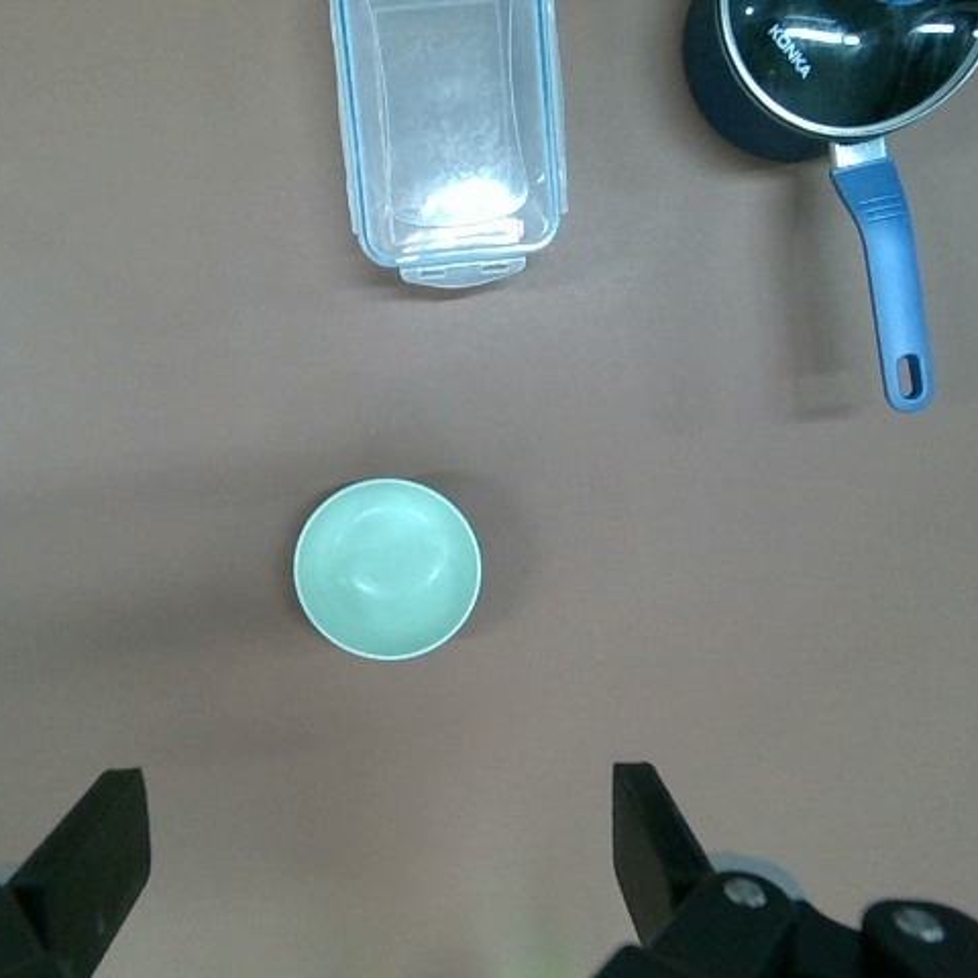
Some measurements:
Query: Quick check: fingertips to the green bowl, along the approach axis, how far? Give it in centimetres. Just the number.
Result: 44.6
